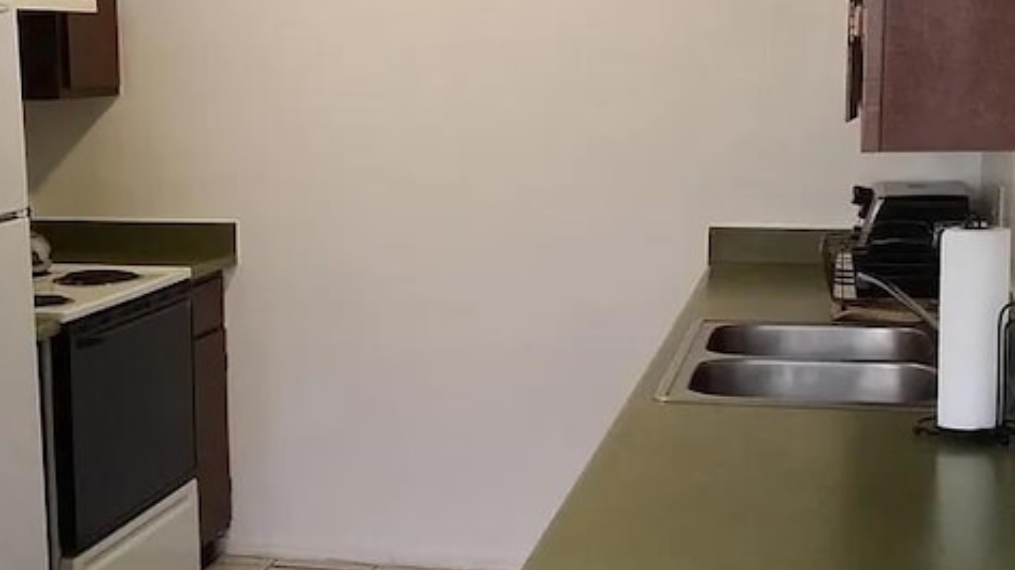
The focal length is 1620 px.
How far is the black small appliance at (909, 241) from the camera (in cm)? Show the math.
Edge pixels: (833, 299), (968, 187)
True size ≈ 38.3 cm
Apparent size = √((968 - 833)² + (299 - 187)²) = 175 px
Distance = focal length × true size / apparent size = 1620 × 38.3 / 175 = 354.5 cm
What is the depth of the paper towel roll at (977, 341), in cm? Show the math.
Edge pixels: (976, 227), (970, 431)
True size ≈ 28.3 cm
Apparent size = √((976 - 970)² + (431 - 227)²) = 204 px
Distance = focal length × true size / apparent size = 1620 × 28.3 / 204 = 224.7 cm
